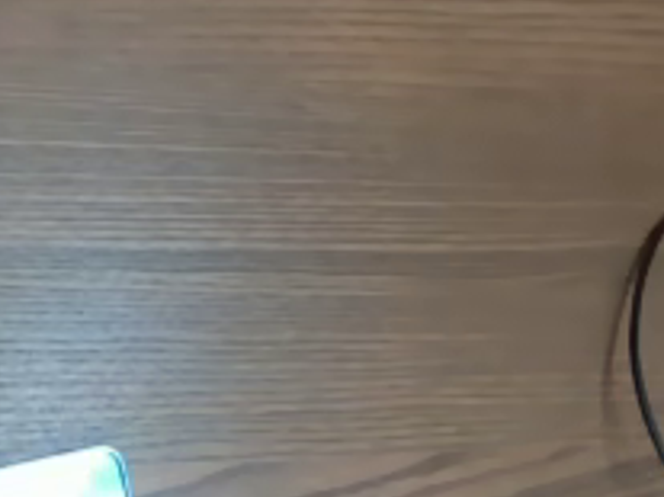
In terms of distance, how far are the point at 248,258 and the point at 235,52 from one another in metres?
0.096

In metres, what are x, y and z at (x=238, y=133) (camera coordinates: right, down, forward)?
(-0.043, -0.052, 0.473)

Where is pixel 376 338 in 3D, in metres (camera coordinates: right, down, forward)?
(0.019, 0.042, 0.485)

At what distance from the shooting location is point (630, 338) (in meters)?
0.556

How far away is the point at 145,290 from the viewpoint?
0.435 meters

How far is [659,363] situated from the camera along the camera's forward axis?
0.564 meters

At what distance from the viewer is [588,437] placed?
1.744 ft

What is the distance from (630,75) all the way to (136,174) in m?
0.293

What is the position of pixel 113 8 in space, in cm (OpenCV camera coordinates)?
(-9.7, -10.5, 45.7)

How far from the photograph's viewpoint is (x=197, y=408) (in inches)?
17.13

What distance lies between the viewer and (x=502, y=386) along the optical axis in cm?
51.3

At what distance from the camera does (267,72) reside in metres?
0.488

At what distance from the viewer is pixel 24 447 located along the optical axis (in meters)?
0.396

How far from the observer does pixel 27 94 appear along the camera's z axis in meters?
0.429

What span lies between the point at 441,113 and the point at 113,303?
0.645 ft
